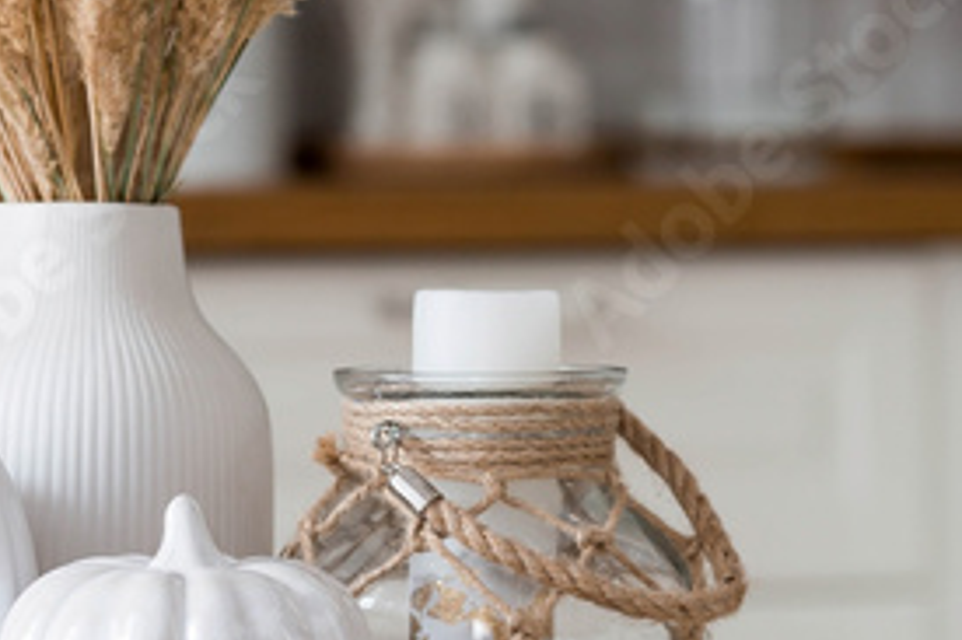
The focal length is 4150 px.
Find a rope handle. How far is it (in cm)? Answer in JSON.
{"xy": [582, 575], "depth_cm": 144.0}
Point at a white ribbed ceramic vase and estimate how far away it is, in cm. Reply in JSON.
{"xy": [103, 382], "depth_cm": 151.7}
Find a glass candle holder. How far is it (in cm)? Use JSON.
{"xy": [519, 561], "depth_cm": 143.7}
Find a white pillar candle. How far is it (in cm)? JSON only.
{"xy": [432, 575], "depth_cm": 148.5}
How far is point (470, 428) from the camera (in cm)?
148.7
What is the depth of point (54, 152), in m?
1.57
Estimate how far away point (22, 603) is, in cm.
141.6
